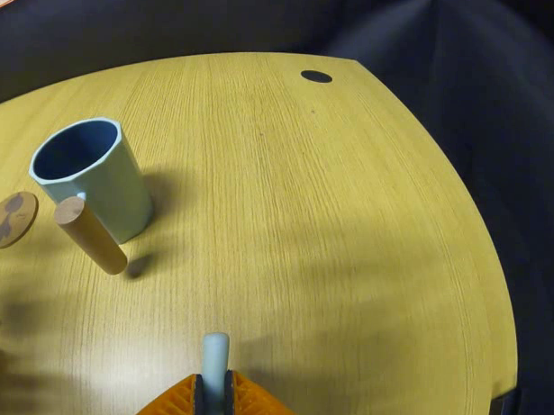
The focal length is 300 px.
closer to camera (the spot at pixel [408, 283] vs the spot at pixel [102, 382]):
the spot at pixel [102, 382]
closer to camera (the spot at pixel [201, 299] vs the spot at pixel [420, 166]):
the spot at pixel [201, 299]
closer to camera (the spot at pixel [405, 320] vs the spot at pixel [64, 114]):
the spot at pixel [405, 320]
measured distance the spot at pixel [405, 320] to the spot at pixel [408, 283]:
3.7 cm
lens-to-spot at pixel [81, 280] distance:
19.7 cm
3D dist the spot at pixel [420, 166] to the spot at pixel [81, 280]:
38.8 cm
estimated 3D distance, the spot at pixel [201, 299] to the spot at pixel [64, 114]:
41.2 cm
